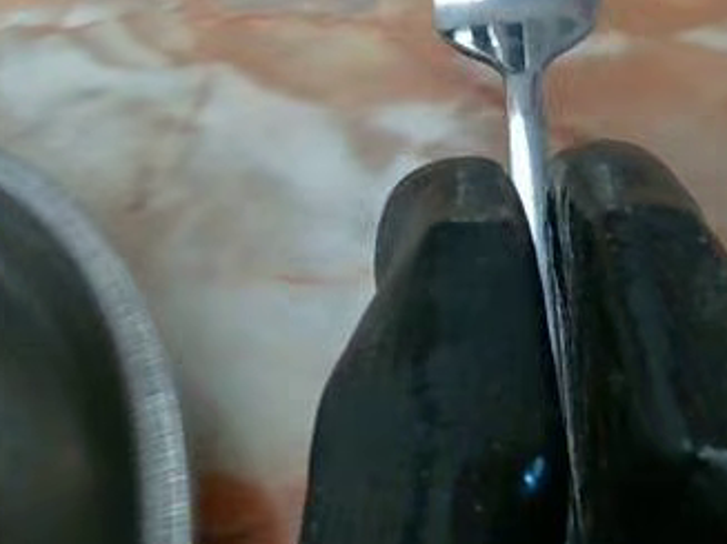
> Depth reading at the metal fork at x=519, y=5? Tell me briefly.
Estimated at 11.8 cm.
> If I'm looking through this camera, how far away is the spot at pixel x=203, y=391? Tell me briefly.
Estimated at 16.1 cm.
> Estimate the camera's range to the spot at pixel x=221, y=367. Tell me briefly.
It's 16.4 cm away.
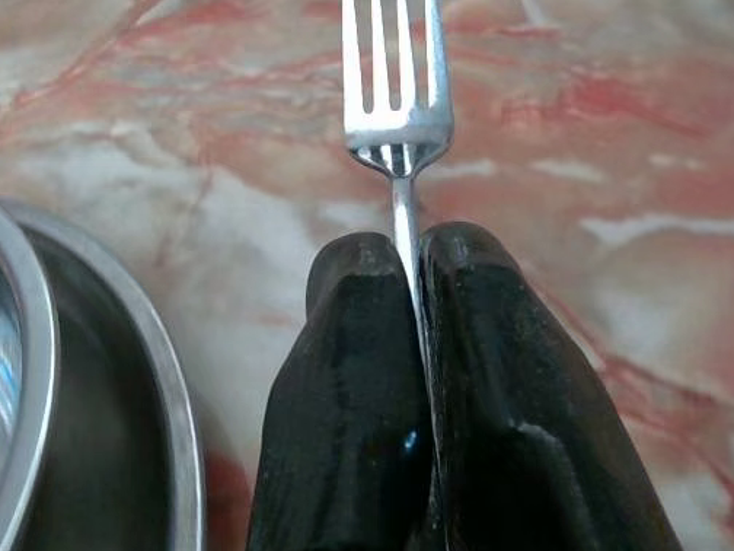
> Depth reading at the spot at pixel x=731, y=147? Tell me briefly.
Estimated at 20.1 cm.
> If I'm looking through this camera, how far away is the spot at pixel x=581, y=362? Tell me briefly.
Estimated at 6.8 cm.
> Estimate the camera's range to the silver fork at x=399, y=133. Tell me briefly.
It's 12.2 cm away.
